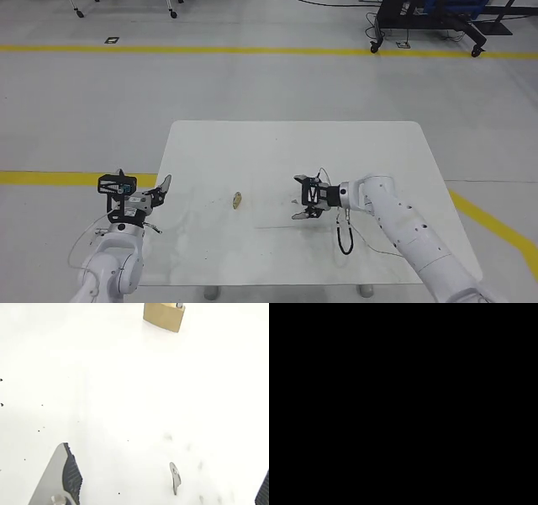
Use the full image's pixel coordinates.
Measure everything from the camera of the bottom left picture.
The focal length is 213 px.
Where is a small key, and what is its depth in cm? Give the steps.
Position in the image: (175, 478)
Opposite edges: (173, 463), (177, 489)
Apparent span = √((177 - 173)² + (489 - 463)²) = 26 px
True span ≈ 2.3 cm
Distance from the camera = focal length · true span / apparent span = 213 · 2.3 / 26 = 18.8 cm
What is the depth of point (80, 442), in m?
0.186
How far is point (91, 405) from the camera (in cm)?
19.9
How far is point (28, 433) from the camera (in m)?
0.181
